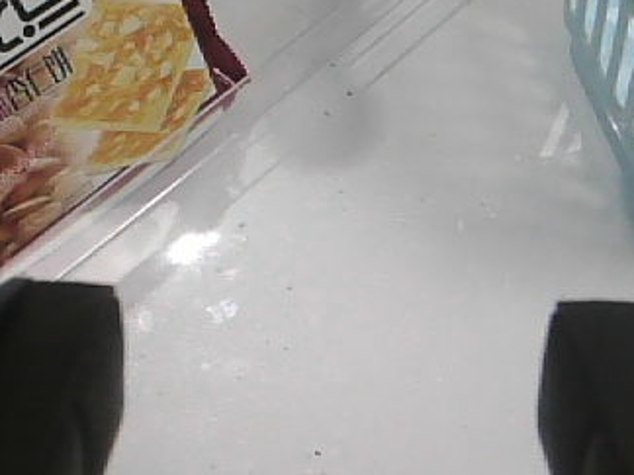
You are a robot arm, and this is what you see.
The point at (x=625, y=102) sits 39.6 cm from the camera.
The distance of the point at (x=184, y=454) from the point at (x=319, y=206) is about 11.7 cm.
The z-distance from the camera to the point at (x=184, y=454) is 36.4 cm.
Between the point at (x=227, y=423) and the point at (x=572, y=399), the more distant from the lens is the point at (x=227, y=423).
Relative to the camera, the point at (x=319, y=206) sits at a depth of 41.6 cm.
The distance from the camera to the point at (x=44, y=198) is 37.8 cm.
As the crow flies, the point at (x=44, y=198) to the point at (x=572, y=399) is 30.8 cm.
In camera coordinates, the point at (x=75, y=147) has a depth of 37.7 cm.
